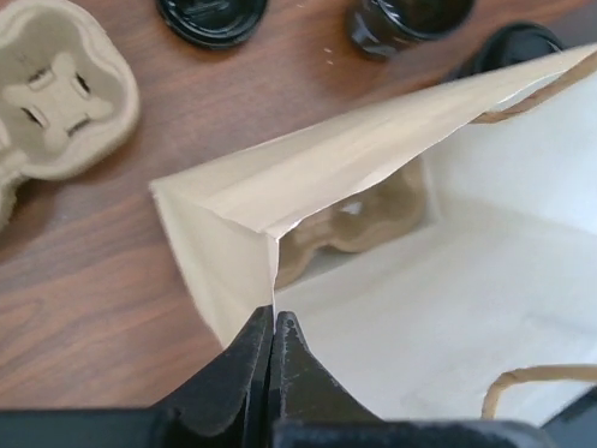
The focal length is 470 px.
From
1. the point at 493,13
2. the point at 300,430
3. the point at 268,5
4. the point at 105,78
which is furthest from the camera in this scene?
the point at 493,13

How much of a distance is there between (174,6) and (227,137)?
107 millimetres

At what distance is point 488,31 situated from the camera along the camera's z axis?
47.0cm

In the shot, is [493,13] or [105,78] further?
[493,13]

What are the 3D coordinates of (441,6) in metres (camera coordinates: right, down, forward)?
(0.117, -0.178, 0.387)

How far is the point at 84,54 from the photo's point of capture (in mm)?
325

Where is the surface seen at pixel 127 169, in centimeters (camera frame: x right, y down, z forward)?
(-14.0, -4.4, 38.6)

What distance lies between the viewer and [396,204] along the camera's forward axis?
39.3cm

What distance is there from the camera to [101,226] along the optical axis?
0.381 m

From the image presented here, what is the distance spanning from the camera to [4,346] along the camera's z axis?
0.363 m

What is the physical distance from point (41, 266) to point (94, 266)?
1.55 inches

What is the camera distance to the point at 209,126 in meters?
0.402

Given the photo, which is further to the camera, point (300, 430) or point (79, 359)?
point (79, 359)

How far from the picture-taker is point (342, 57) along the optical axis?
0.431 m

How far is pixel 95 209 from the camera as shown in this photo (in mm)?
380

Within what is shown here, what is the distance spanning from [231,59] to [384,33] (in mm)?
131

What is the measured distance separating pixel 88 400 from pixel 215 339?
114mm

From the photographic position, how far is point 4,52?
31.0 cm

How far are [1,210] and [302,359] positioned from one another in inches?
11.38

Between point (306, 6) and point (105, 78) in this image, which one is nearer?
point (105, 78)

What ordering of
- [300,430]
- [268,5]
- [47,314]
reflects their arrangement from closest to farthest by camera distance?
1. [300,430]
2. [47,314]
3. [268,5]

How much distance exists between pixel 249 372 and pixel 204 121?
1.110 ft

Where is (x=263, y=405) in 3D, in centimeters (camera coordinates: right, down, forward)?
(-0.6, 3.1, 7.9)
